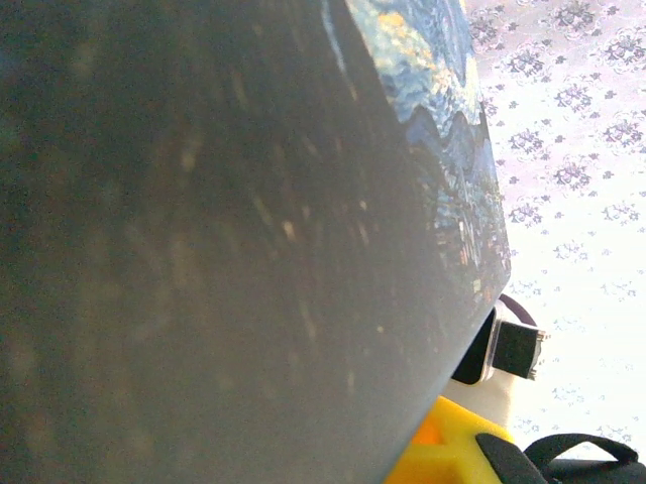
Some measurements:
Can you see whether point (491, 33) or point (483, 395) is farther from the camera?
point (491, 33)

In terms of depth, which comes first from the camera: point (495, 46) or point (517, 356)?
point (517, 356)

Judging from the image, how far is point (483, 395) from point (491, 33)?
60.6 centimeters

Let me know the depth of point (566, 103).
59.0 centimeters

